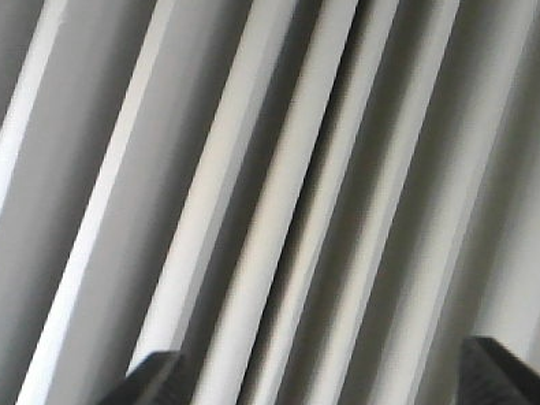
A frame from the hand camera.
From the lens, the point at (246, 155) is about 33 in away.
From the lens, the point at (282, 272) is about 33 in away.
From the lens, the point at (73, 282) is about 32 in away.
From the lens, the point at (167, 43) is about 33 in away.
From the lens, the point at (393, 263) is about 33 in away.
From the lens, the point at (49, 248) is about 34 in away.
